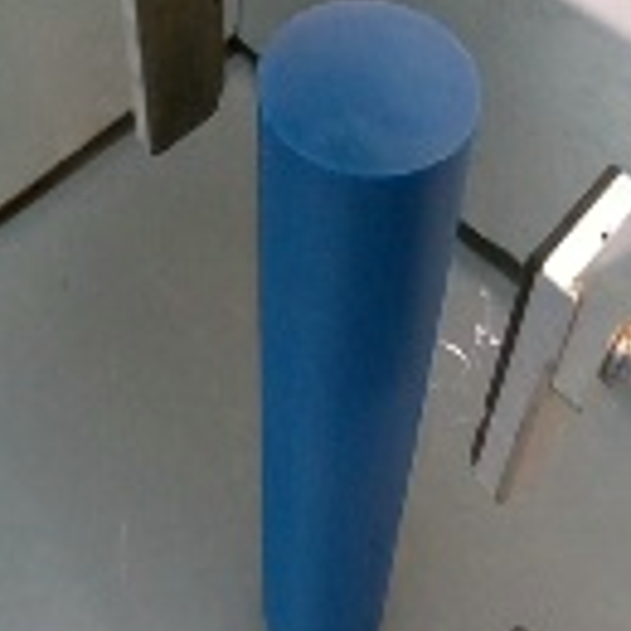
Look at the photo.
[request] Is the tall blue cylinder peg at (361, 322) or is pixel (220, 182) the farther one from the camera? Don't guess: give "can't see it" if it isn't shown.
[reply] pixel (220, 182)
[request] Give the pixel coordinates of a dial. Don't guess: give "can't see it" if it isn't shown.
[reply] can't see it
